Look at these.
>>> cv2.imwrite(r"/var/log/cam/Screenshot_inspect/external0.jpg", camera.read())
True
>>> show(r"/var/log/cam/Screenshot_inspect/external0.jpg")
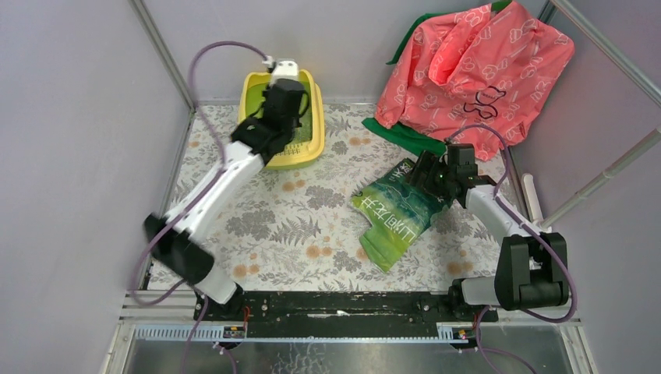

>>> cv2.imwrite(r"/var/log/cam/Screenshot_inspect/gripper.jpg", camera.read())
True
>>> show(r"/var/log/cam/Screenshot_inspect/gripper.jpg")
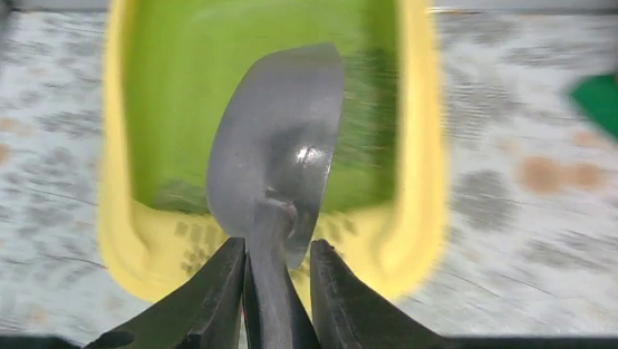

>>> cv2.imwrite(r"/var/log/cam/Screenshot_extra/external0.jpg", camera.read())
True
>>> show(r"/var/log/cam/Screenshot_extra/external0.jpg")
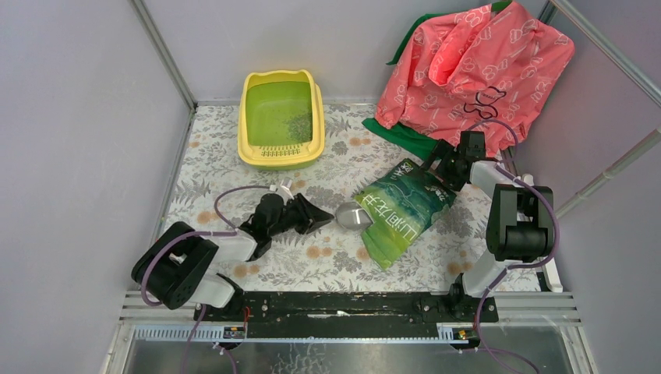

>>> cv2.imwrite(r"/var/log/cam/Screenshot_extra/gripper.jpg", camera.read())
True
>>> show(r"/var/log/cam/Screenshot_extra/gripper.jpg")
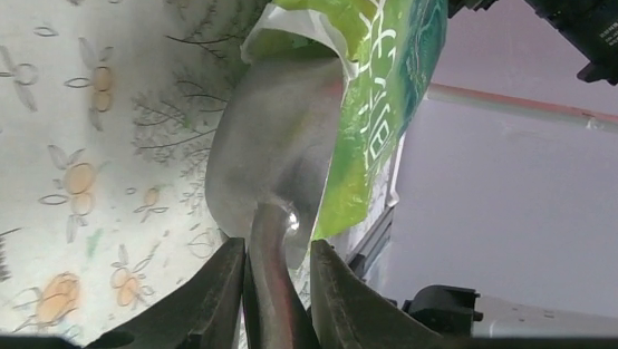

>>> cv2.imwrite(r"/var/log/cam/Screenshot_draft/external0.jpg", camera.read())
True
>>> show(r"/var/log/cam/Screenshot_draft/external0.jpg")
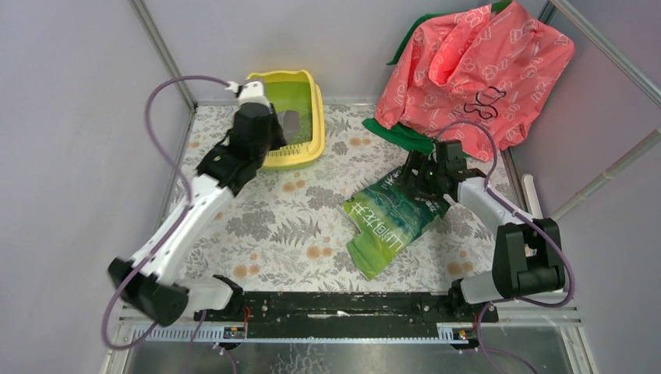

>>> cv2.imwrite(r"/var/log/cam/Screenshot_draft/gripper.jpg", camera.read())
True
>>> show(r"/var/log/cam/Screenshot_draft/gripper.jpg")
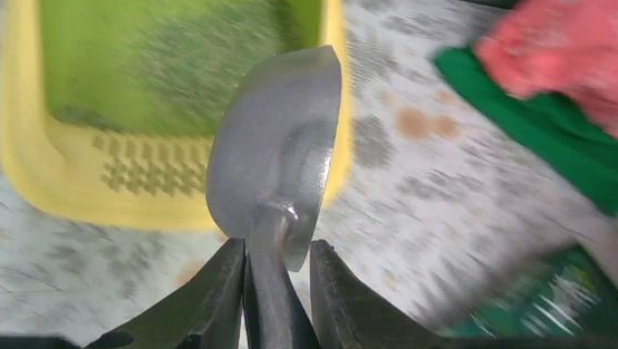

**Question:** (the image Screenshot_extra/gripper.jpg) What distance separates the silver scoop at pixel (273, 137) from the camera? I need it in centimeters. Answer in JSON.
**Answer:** {"value_cm": 15.9}

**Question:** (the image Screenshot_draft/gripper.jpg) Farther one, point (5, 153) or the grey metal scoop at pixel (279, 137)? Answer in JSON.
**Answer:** {"value": "point (5, 153)"}

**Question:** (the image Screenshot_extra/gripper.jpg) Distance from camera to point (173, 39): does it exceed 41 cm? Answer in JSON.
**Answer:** {"value": false}

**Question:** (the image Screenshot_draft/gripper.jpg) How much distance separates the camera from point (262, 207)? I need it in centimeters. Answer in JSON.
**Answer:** {"value_cm": 15.1}

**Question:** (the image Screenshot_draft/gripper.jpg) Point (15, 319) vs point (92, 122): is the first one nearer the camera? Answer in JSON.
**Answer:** {"value": true}

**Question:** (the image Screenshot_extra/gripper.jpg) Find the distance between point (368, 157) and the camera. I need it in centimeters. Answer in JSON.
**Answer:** {"value_cm": 26.7}

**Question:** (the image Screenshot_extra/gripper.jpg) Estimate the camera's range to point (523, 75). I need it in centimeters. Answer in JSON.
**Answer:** {"value_cm": 70.1}

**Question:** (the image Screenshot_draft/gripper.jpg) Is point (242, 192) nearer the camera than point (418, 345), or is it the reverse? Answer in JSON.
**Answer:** {"value": "point (418, 345)"}

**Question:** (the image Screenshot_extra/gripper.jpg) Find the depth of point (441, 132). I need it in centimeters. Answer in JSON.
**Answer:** {"value_cm": 76.3}

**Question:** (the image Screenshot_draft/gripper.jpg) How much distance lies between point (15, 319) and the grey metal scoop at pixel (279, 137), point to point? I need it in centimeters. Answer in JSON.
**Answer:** {"value_cm": 34.8}

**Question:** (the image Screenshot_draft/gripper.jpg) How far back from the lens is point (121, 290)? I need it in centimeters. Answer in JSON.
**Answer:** {"value_cm": 40.8}

